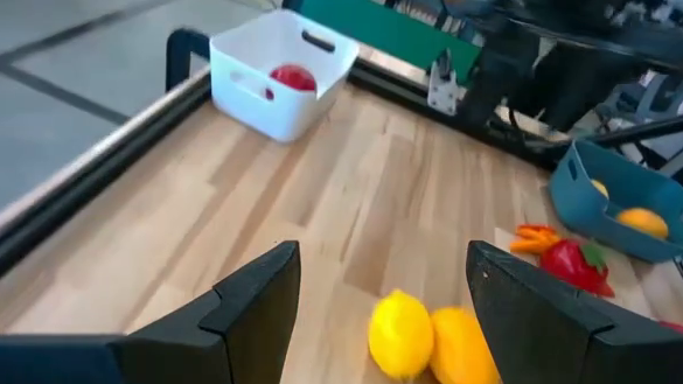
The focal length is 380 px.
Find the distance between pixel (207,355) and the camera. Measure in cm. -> 5.2 centimetres
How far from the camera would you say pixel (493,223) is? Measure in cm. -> 49.2 centimetres
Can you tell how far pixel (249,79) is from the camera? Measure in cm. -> 43.3 centimetres
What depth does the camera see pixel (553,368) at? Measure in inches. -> 2.6 inches
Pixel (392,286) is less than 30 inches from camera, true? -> Yes
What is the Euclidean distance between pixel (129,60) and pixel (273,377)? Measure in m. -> 2.277 metres
